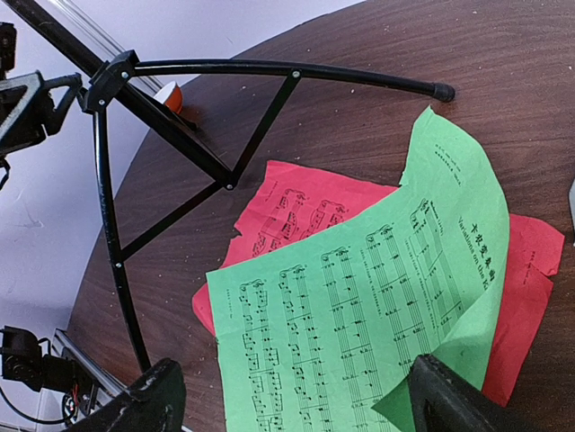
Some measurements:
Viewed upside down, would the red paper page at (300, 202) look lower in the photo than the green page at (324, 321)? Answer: yes
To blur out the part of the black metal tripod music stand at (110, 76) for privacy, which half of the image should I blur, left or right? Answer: left
